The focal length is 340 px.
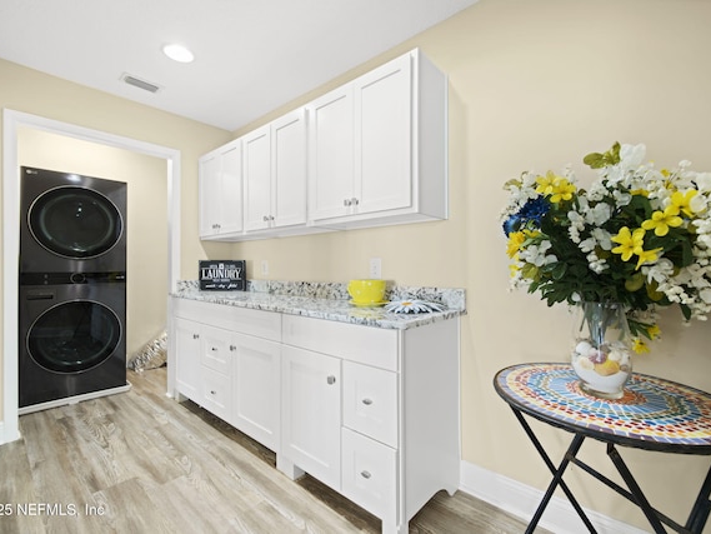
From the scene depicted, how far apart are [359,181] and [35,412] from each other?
3.05m

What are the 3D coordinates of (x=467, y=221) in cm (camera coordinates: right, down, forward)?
(58, -23, 173)

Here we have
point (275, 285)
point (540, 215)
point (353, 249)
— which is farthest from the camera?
point (275, 285)

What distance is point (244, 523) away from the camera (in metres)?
1.52

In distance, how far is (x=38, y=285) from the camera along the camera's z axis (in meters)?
2.69

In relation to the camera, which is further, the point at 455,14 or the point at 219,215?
the point at 219,215

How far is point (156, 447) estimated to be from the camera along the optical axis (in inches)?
84.4

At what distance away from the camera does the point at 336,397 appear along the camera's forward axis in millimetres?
1584

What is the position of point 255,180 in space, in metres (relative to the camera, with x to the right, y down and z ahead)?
(-0.75, -0.65, 2.60)

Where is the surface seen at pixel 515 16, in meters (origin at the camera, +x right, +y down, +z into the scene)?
(0.77, -1.20, 1.60)

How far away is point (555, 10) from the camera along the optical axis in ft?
4.89

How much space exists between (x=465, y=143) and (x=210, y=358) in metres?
2.17

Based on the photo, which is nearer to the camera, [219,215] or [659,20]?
[659,20]

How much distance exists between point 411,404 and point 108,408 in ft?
8.60

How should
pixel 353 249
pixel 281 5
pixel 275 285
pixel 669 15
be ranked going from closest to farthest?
pixel 669 15 < pixel 281 5 < pixel 353 249 < pixel 275 285

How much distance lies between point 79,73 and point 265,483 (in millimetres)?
2947

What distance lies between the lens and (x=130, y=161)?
3.72m

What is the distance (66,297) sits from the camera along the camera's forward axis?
284 cm

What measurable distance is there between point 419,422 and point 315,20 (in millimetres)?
2127

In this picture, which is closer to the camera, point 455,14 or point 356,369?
point 356,369

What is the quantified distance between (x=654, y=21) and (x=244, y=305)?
230 centimetres

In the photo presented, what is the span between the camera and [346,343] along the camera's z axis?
1.55m

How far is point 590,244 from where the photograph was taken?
94cm
